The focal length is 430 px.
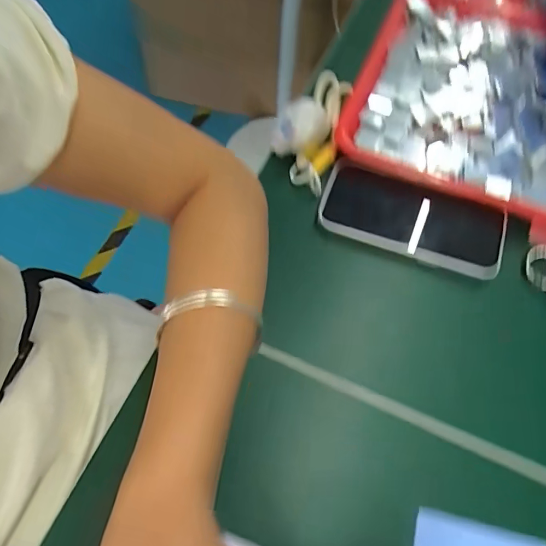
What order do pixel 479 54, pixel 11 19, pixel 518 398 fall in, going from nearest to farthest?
1. pixel 11 19
2. pixel 518 398
3. pixel 479 54

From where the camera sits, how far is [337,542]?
0.302 meters

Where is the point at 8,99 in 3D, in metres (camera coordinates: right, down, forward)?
(-0.119, -0.078, 0.194)

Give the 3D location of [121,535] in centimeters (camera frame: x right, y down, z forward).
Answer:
(-5.7, 9.9, 16.3)

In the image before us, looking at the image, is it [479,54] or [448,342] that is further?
[479,54]

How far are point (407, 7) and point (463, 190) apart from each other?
0.210 meters

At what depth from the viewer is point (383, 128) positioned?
1.292 ft

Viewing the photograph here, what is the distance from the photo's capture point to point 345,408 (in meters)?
0.310

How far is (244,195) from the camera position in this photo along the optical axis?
30.2 cm

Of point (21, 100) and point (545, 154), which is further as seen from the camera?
point (545, 154)

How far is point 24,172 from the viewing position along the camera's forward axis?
217 millimetres

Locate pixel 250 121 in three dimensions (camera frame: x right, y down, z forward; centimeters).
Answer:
(-6.0, -39.7, 113.3)

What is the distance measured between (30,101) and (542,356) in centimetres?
38.2

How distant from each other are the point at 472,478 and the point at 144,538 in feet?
0.755

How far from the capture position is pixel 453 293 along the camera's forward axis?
351 mm

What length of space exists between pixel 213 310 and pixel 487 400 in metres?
0.256

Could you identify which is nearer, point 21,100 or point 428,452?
point 21,100

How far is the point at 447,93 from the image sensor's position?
46.3 centimetres

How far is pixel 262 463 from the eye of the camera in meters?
0.314

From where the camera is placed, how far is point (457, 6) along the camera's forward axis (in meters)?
0.440

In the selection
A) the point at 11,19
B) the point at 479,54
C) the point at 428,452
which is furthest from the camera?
the point at 479,54

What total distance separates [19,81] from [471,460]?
343mm
